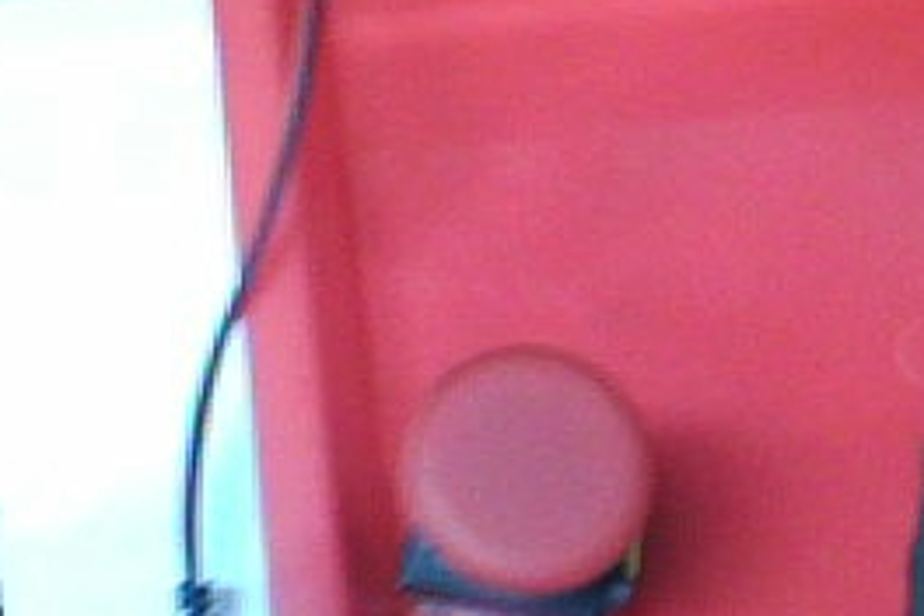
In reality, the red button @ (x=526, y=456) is 36 millimetres wide.
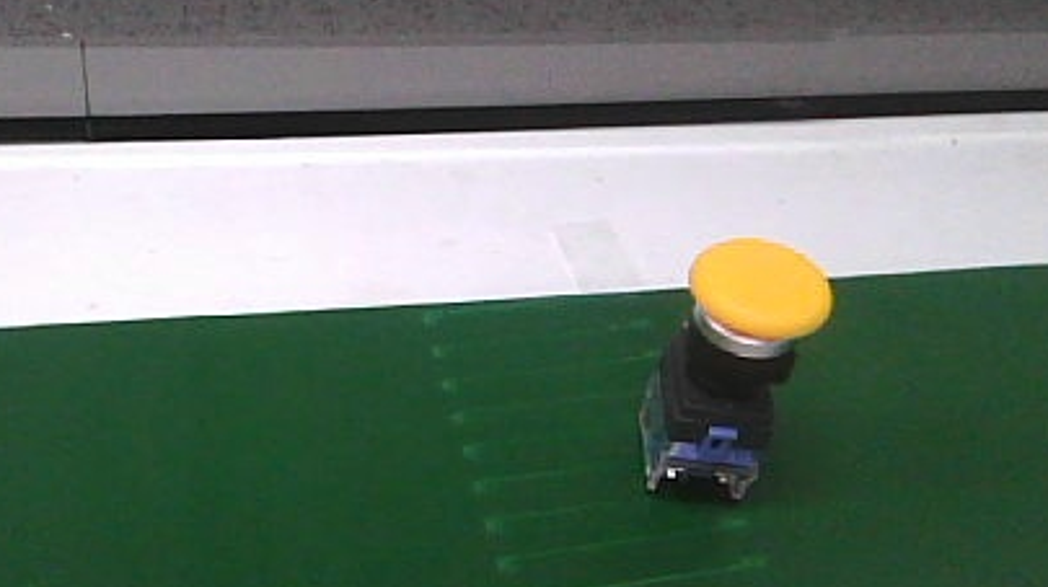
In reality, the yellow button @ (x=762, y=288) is 37 millimetres wide.
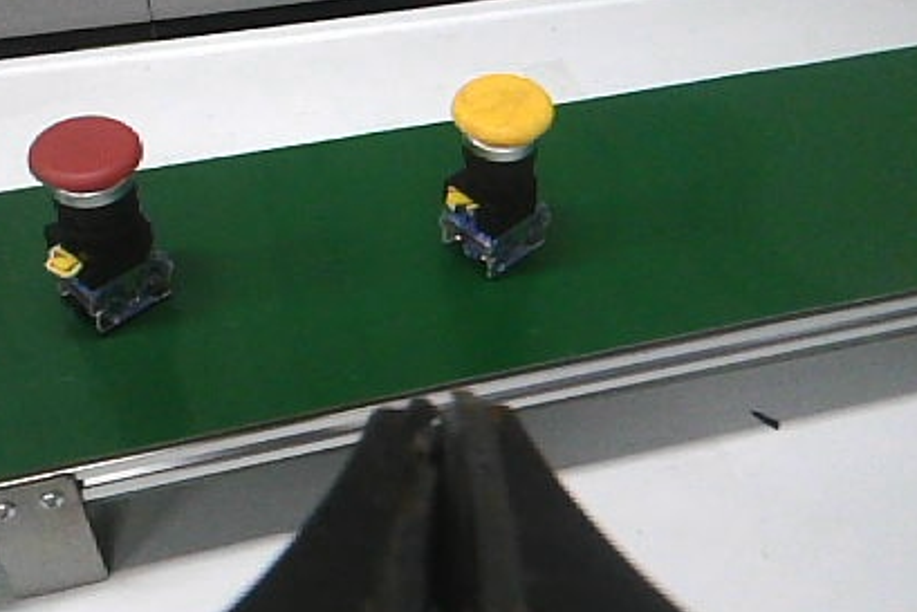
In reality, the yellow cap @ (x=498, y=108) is 37 millimetres wide.
